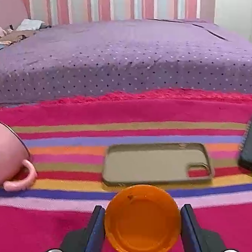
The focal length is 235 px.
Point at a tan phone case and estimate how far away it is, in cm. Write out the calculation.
Position in the image: (159, 164)
Edges: (102, 167), (211, 162)
Size in pixels = sqrt((211 - 102)^2 + (167 - 162)^2) = 109 px
Actual size ≈ 15.3 cm
Depth = focal length * actual size / size in pixels = 235 * 15.3 / 109 = 33.0 cm
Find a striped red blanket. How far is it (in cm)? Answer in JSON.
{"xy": [28, 247], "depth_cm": 21.7}
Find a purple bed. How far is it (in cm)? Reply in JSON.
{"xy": [111, 58], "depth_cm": 94.0}
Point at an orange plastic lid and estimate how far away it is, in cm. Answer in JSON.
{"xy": [142, 221], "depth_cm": 12.0}
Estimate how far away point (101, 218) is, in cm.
11.0
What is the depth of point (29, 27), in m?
2.157
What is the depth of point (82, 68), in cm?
93.0
